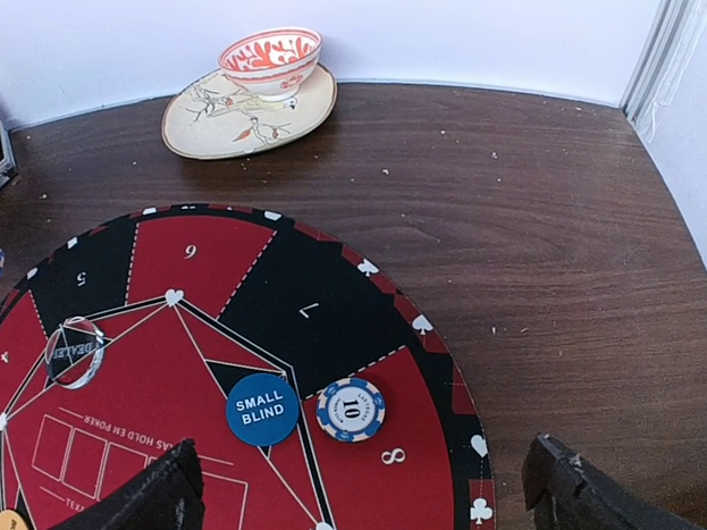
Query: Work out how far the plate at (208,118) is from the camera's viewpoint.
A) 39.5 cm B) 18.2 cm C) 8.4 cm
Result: A
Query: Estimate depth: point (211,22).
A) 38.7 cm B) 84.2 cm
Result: A
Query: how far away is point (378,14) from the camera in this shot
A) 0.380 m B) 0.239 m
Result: A
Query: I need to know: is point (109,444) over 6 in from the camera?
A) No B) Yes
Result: B
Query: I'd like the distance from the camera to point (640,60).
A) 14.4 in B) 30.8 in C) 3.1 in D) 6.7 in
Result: A
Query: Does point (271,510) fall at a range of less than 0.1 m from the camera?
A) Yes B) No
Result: B
